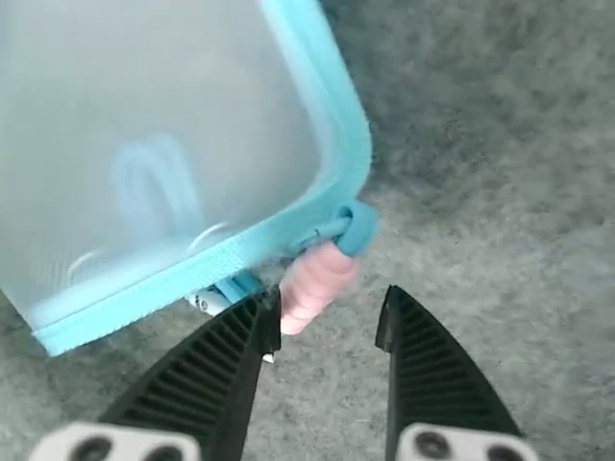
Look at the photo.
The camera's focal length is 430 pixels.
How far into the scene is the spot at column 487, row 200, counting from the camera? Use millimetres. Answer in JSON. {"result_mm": 142}
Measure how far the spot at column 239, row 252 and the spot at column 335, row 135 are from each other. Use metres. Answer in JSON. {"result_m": 0.048}
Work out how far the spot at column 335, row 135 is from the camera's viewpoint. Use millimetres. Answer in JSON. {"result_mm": 139}
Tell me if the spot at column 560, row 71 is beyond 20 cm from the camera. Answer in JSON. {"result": false}
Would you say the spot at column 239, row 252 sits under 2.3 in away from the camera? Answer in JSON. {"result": false}
